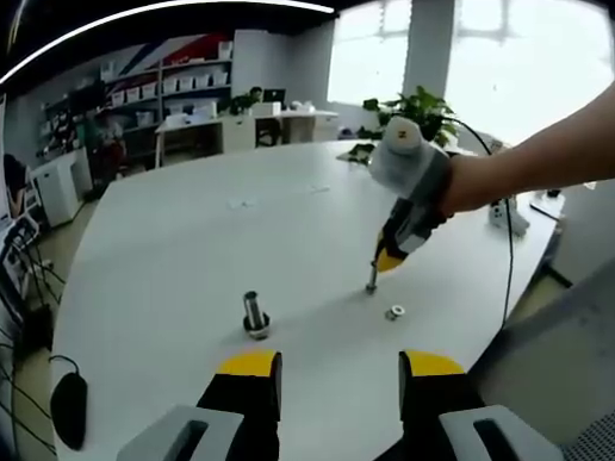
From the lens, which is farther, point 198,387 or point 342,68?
point 342,68

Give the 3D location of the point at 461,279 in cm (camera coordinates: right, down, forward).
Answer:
(27.9, 8.8, 39.1)

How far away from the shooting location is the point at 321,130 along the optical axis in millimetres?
3181

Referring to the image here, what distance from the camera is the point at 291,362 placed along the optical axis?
0.877ft

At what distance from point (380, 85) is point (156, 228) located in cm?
350.0

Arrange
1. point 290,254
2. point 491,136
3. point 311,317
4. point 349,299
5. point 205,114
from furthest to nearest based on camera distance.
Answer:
point 205,114, point 491,136, point 290,254, point 349,299, point 311,317

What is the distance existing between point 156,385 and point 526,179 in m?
0.468

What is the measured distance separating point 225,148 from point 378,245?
9.108ft

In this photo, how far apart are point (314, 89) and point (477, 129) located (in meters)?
3.162

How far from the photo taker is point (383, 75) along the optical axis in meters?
2.946

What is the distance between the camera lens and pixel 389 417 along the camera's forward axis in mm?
201

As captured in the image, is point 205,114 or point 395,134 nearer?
point 395,134

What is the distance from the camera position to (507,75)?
1557mm

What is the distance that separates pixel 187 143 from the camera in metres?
4.087

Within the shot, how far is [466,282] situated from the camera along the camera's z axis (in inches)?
15.05

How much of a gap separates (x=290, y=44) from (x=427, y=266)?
575.5cm

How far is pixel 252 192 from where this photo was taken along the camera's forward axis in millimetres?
700

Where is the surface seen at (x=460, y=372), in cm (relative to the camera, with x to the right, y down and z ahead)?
(5.7, 5.4, 7.1)

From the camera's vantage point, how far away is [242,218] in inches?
22.18

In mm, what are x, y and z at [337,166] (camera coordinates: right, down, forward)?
(114, -249, 950)

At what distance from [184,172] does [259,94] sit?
297.2 cm

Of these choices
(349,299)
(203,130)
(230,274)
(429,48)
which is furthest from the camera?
(203,130)
